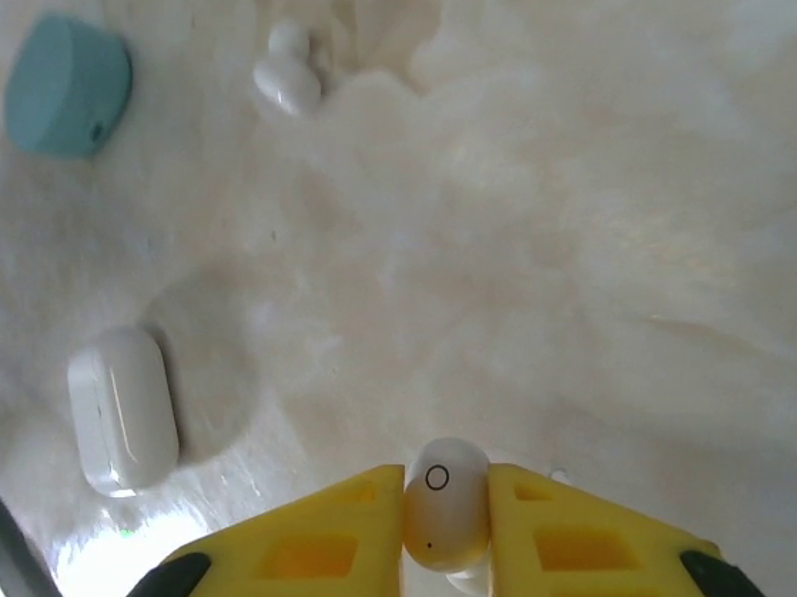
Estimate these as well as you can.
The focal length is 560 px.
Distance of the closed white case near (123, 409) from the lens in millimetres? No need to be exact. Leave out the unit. 193
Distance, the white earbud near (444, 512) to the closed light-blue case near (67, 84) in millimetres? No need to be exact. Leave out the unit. 207
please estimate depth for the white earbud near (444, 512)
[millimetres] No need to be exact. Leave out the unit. 87
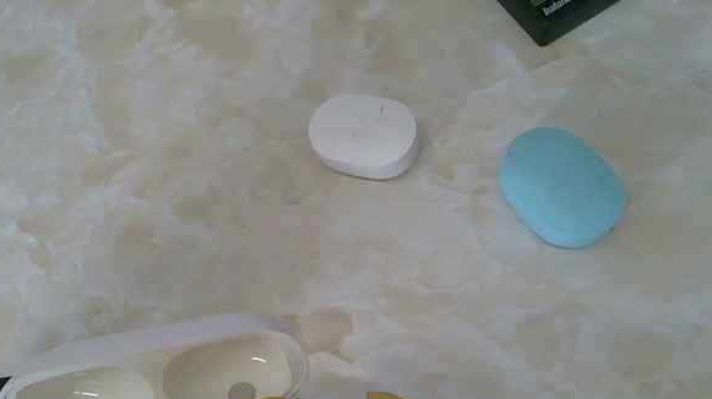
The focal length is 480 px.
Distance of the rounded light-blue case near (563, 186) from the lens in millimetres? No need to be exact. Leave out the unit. 217
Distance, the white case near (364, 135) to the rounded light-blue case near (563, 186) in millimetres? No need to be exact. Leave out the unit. 98
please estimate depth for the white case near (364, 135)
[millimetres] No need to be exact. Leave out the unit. 251
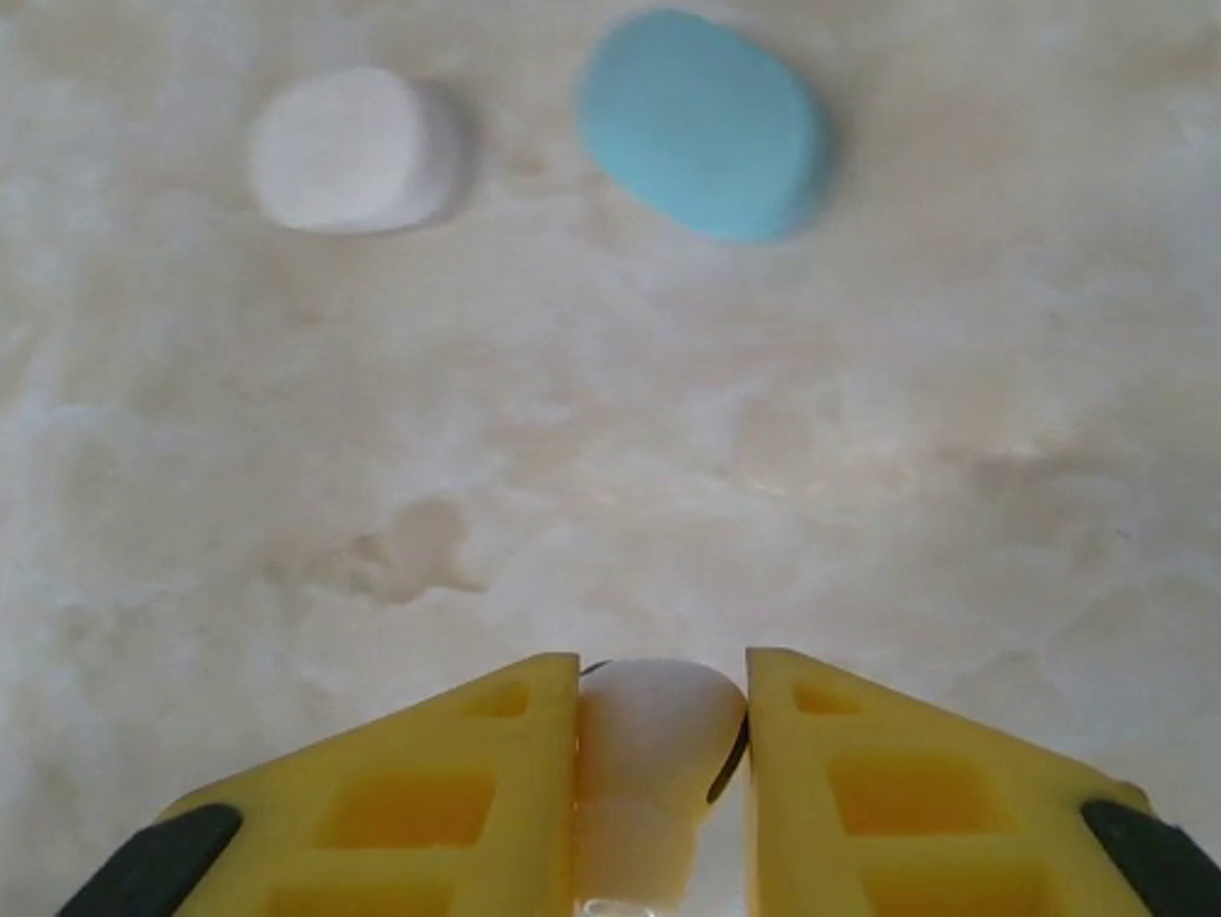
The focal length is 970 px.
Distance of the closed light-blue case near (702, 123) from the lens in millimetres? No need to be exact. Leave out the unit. 205
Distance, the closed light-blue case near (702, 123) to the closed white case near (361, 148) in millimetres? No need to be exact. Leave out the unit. 93
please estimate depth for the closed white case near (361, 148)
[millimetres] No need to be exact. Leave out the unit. 244
